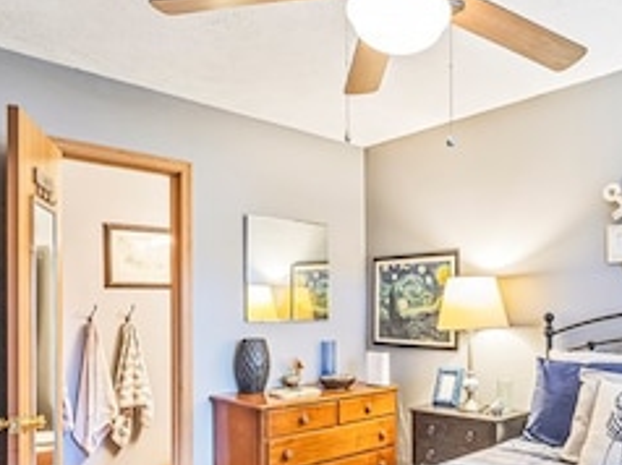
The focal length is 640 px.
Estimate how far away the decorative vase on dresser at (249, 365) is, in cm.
379.3
